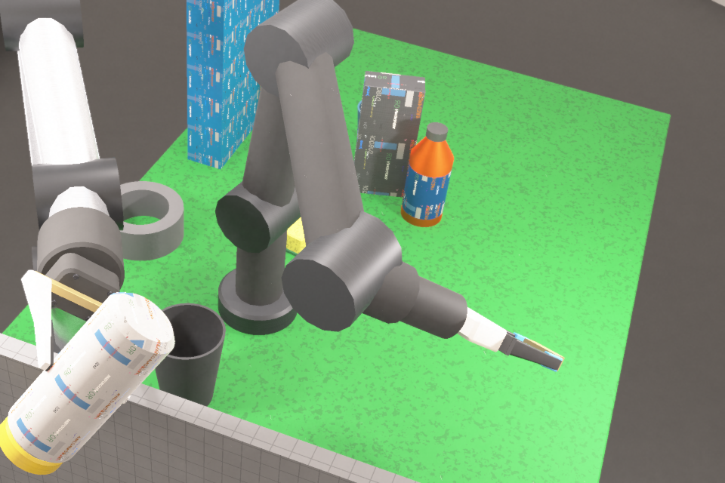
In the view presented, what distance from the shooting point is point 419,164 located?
4.592 ft

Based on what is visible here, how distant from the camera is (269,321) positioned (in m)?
1.25

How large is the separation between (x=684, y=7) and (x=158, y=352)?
11.764ft

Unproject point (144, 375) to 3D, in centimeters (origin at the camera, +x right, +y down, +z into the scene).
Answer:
(-16.2, 9.9, 73.3)

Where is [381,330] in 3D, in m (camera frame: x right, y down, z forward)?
(0.024, 0.117, 1.297)

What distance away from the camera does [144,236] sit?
1.32m

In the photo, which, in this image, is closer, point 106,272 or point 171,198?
point 106,272

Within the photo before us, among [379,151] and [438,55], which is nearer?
[379,151]

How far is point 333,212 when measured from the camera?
0.92m

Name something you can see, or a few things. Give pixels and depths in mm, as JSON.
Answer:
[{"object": "box", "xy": [387, 131], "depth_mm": 1436}, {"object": "cup", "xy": [192, 341], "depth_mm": 1172}]

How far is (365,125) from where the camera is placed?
1.43m

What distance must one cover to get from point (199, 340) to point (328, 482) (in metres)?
0.43

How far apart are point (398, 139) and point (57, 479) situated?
2.385 feet

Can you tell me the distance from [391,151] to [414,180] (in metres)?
0.07

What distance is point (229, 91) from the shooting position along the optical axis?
1452 millimetres

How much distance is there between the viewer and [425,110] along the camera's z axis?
1.71 metres

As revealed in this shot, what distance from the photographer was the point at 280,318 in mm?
1256

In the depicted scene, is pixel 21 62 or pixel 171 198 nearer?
pixel 21 62
